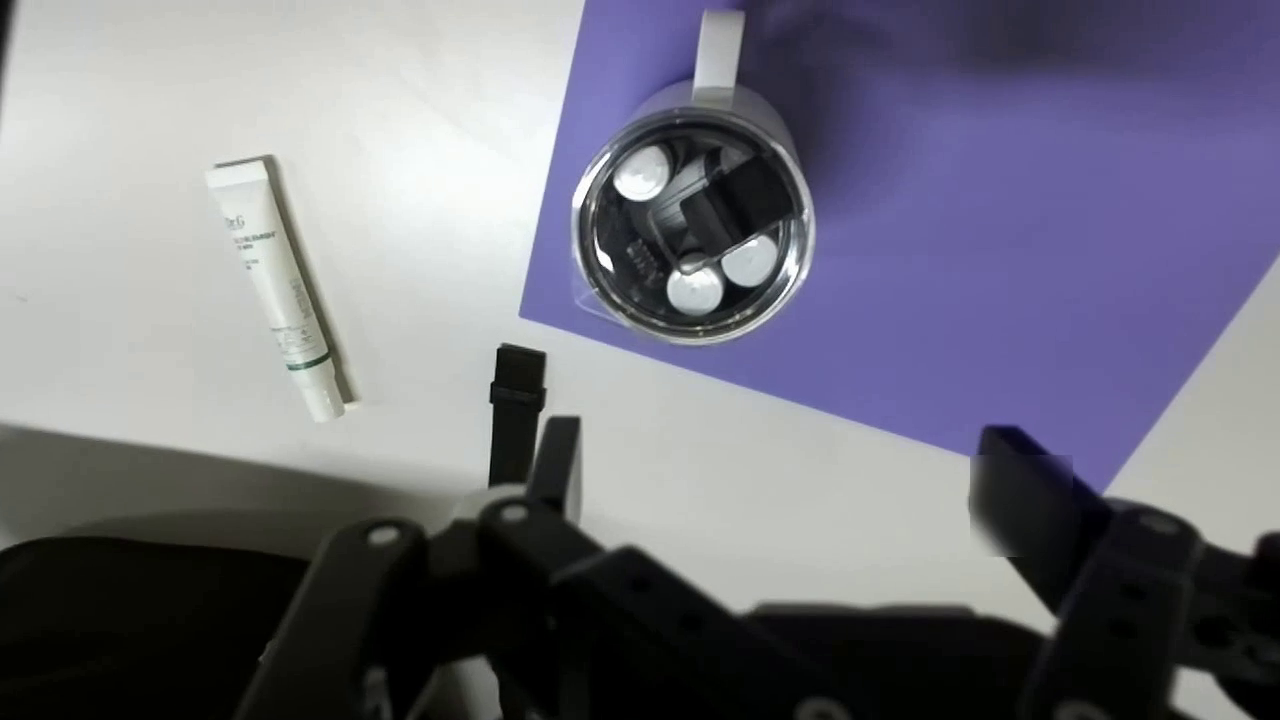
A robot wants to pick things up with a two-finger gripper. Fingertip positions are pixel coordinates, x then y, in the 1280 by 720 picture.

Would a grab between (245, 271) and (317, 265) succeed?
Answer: Yes

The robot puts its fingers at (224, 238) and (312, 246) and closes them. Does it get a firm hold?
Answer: Yes

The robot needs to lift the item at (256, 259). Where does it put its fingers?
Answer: [[231, 277], [357, 321]]

